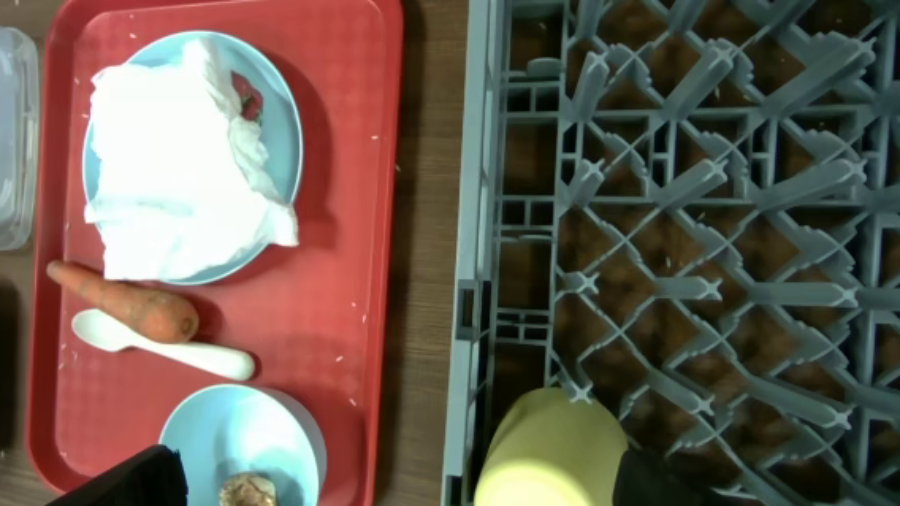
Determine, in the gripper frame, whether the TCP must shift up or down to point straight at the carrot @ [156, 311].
down

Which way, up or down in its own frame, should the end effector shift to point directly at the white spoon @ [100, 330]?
down

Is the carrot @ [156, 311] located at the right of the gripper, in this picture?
no

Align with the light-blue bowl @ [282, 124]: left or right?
left

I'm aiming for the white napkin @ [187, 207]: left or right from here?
left

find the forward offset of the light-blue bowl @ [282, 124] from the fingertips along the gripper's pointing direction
30.8 centimetres

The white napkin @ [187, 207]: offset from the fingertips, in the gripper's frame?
14.4 centimetres to the left / 2.6 centimetres down / 26.8 centimetres forward

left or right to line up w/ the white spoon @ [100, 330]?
left

